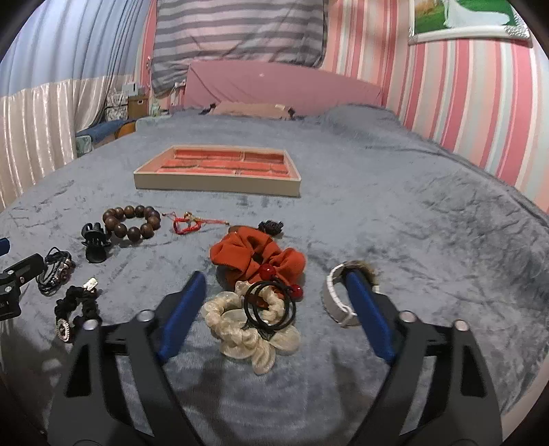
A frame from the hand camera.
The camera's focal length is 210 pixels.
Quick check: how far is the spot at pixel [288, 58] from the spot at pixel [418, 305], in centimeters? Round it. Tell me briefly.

Close to 219 centimeters.

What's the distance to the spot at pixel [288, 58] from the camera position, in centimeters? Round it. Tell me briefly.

Estimated at 163 centimeters.

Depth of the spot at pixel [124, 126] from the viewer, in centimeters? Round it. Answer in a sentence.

That's 151 centimeters.

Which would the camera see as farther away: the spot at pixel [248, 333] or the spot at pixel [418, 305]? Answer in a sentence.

The spot at pixel [418, 305] is more distant.

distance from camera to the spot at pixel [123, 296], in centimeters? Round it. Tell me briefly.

About 16 centimeters from the camera.

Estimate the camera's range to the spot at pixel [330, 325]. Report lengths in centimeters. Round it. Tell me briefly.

About 18 centimeters from the camera.

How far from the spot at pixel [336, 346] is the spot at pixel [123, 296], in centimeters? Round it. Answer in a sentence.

My estimate is 21 centimeters.

